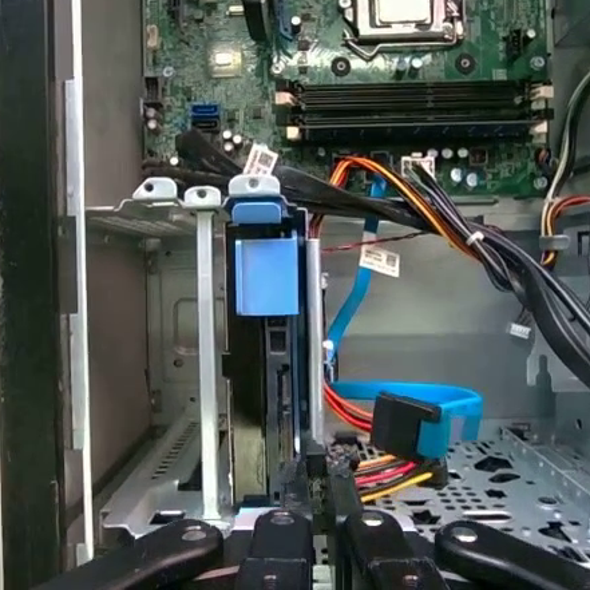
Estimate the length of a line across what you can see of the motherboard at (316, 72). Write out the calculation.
True size ≈ 24.3 cm
Edges: (143, 72), (547, 72)
Size in the image = 547 − 143 = 404 px
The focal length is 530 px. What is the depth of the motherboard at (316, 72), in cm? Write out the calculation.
Distance from the camera = focal length × true size / size in the image = 530 × 24.3 / 404 = 31.9 cm
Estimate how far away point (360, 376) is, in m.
0.335
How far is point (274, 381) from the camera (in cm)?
18.7
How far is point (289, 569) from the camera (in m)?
0.092
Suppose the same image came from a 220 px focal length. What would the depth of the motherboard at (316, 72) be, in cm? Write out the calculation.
Distance from the camera = focal length × true size / size in the image = 220 × 24.3 / 404 = 13.2 cm
